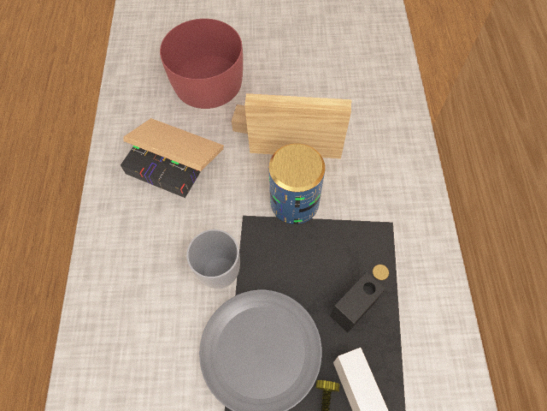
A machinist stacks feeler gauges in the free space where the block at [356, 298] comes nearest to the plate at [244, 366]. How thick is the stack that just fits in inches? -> 1 inch
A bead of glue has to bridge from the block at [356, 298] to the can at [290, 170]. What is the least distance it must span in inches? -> 5 inches
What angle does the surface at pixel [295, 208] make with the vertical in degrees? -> 0 degrees
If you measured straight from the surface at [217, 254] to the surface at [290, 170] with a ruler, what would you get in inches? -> 6 inches
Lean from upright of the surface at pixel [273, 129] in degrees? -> 0 degrees
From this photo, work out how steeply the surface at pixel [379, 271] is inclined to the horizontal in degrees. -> 0 degrees
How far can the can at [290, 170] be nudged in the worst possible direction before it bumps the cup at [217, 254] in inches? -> 3 inches
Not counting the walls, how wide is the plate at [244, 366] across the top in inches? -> 6 inches
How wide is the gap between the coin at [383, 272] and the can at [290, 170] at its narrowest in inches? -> 4 inches
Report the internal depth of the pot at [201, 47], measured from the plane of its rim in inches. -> 3 inches
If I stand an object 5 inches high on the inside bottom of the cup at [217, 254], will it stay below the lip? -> nope
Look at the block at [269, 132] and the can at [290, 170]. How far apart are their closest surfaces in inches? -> 2 inches
